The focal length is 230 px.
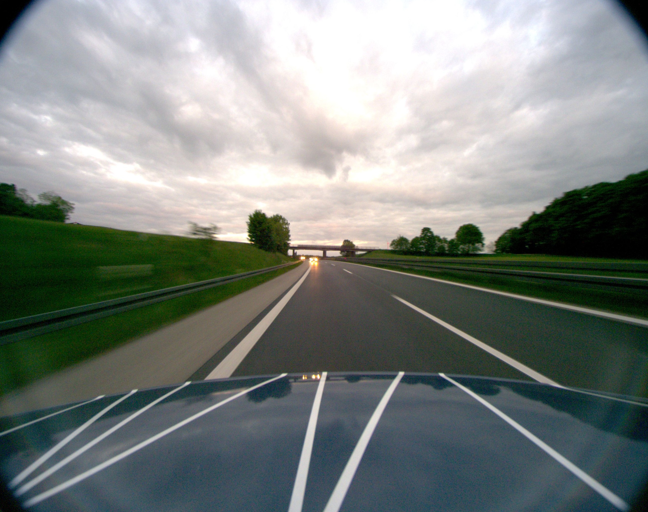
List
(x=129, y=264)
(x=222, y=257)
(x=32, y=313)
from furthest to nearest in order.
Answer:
(x=222, y=257) > (x=129, y=264) > (x=32, y=313)

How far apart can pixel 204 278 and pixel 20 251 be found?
641 centimetres

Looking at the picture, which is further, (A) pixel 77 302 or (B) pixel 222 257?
(B) pixel 222 257

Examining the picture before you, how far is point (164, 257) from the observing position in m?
13.1

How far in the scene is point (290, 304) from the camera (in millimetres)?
7991

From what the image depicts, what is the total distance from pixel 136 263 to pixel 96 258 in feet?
5.17

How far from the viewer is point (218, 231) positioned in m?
18.3

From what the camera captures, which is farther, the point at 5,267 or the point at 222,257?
the point at 222,257

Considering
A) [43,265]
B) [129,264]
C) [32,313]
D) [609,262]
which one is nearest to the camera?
[32,313]

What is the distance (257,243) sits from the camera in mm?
45116

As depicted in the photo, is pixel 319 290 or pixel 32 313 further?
pixel 319 290

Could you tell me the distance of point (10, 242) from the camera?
7.27 metres

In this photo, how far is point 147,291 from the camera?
885 cm

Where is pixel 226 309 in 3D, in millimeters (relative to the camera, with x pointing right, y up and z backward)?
(-3233, -1665, -7476)

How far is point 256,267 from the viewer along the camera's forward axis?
24266 mm

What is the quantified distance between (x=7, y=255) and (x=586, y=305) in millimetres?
16597

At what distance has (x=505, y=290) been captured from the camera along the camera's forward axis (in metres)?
9.44

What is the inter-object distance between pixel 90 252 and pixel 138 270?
6.22 feet

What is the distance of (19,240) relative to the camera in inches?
300

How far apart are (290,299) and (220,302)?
2.55 metres

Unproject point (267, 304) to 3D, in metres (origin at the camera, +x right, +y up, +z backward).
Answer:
(-2.06, -1.64, -8.06)

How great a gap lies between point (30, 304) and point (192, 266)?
800 centimetres

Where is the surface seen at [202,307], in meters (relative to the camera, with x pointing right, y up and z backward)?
(-3.97, -1.57, -7.33)
